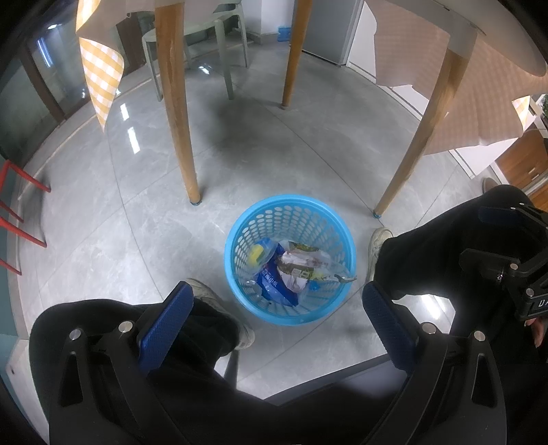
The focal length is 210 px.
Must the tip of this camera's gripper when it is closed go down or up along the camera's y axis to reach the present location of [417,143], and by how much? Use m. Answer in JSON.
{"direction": "up", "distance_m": 0.231}

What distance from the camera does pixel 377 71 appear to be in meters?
0.539

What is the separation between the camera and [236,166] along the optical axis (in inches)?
30.32

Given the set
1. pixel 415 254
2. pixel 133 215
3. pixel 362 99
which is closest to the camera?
pixel 415 254

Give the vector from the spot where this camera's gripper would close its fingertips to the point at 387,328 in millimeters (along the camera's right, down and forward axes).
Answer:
(50, 12, -53)

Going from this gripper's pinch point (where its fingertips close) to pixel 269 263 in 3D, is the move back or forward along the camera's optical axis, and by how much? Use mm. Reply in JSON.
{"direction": "forward", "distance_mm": 340}

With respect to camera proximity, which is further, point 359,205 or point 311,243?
point 359,205

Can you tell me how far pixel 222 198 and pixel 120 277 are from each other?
488mm

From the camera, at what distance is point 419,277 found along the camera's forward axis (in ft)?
1.207

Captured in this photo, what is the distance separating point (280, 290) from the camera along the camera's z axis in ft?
1.517

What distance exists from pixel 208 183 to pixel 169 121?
38.6 centimetres

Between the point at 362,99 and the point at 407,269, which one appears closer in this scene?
the point at 407,269

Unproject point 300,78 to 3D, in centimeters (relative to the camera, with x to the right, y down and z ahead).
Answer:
(14.0, -89.7, 104.0)

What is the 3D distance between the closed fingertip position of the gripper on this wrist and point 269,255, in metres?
0.347

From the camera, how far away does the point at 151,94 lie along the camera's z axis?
959 millimetres

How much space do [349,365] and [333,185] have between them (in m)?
0.643

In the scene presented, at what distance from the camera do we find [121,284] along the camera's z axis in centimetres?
57.8

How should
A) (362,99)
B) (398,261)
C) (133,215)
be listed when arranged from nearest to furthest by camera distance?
(398,261)
(133,215)
(362,99)

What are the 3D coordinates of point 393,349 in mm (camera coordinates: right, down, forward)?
(51, 54, 70)

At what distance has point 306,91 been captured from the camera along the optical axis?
3.227 ft

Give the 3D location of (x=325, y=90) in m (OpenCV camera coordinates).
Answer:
(0.280, -0.785, 1.007)

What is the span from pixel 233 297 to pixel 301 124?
0.771 m

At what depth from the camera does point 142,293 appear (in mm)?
578

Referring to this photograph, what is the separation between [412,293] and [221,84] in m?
1.314

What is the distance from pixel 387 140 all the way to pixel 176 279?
109.7cm

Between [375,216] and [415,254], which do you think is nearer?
[415,254]

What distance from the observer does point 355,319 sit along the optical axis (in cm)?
59.3
